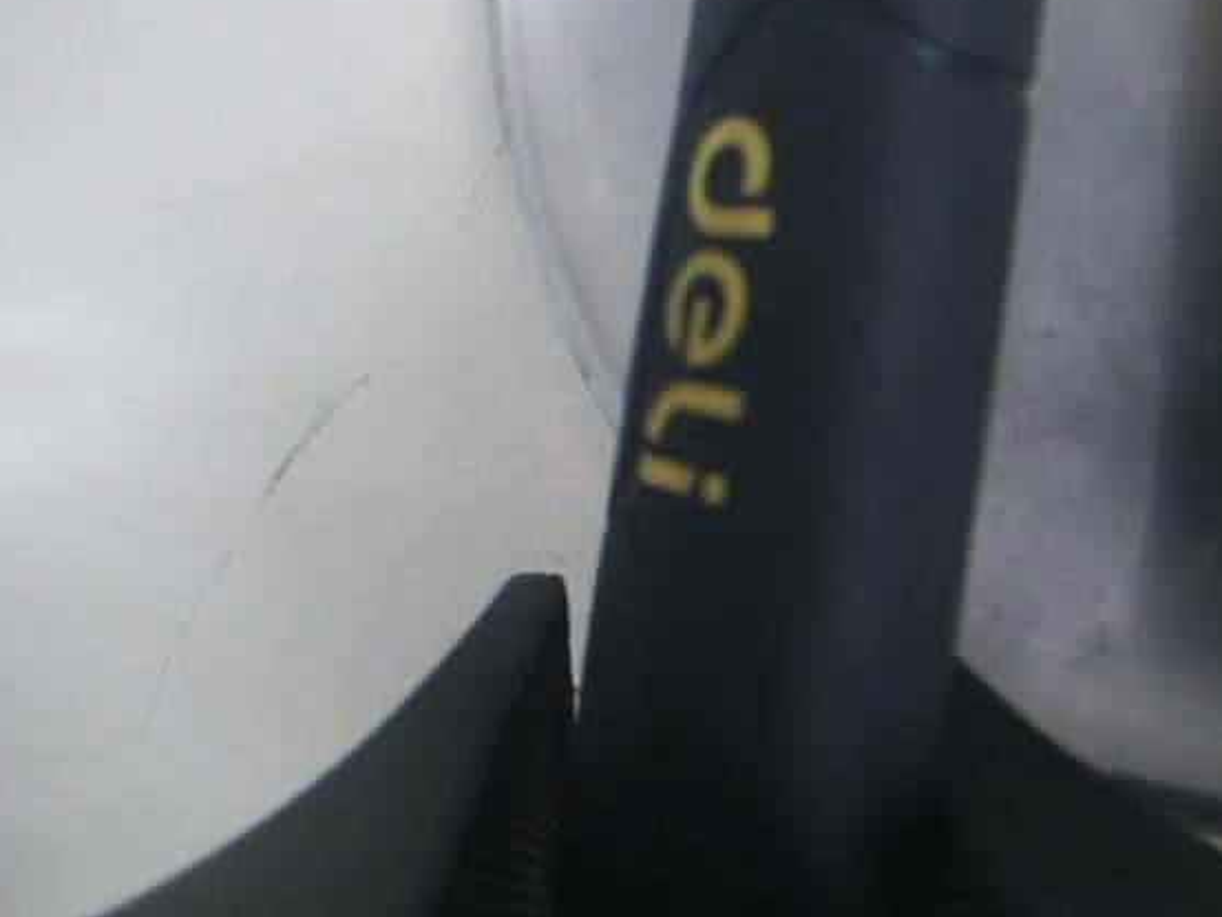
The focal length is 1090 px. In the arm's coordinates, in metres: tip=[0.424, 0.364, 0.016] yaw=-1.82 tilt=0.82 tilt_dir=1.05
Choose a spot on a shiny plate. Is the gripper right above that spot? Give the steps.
Shiny plate: at (1220, 303)
Spot straight below the gripper: (888, 575)
Error right in the image ~ 0.038 m
Error up in the image ~ 0.041 m
Image right, in the arm's axes = (cos(yaw), sin(yaw)) = (cos(-1.82), sin(-1.82)) = (-0.247, -0.969)
Image up, in the arm's axes = (-sin(yaw), cos(yaw)) = (0.969, -0.247)
Move = error right * image right + error up * image up = 0.038 * (-0.247, -0.969) + 0.041 * (0.969, -0.247) = (0.030, -0.047) m
Goal = tip + move = (0.424, 0.364) + (0.030, -0.047) = (0.454, 0.317) m
Distance to move = sqrt(0.030**2 + (-0.047)**2) = 0.056 m
Lined up (within 0.02 m)? 0.056 >= 0.02, so no
